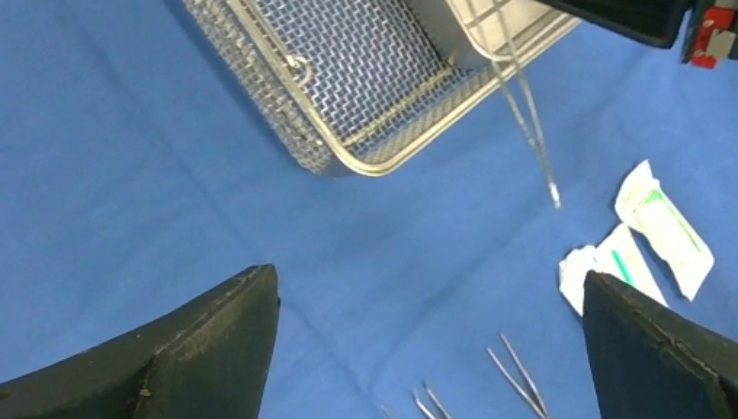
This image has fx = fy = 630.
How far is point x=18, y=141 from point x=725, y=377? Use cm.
33.9
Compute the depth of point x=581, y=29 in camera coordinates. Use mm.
519
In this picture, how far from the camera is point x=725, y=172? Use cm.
59.2
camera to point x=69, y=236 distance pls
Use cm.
33.5
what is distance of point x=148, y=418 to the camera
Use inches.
3.5
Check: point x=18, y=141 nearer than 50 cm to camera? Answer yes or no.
Yes.
